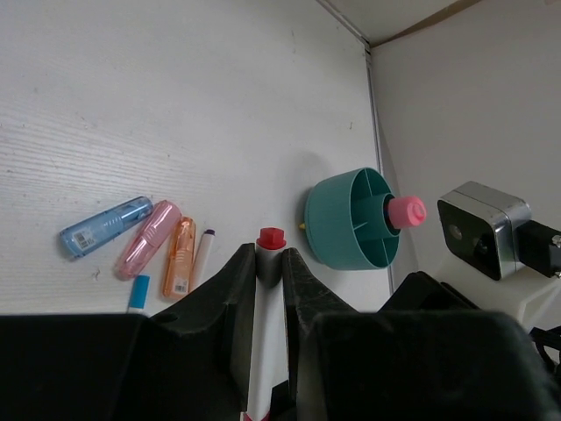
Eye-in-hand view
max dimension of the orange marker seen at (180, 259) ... 8 centimetres
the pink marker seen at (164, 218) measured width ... 2 centimetres
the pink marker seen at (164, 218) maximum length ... 9 centimetres
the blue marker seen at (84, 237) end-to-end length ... 8 centimetres
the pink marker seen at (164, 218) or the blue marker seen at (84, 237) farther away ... The pink marker
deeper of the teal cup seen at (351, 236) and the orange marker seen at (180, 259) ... The teal cup
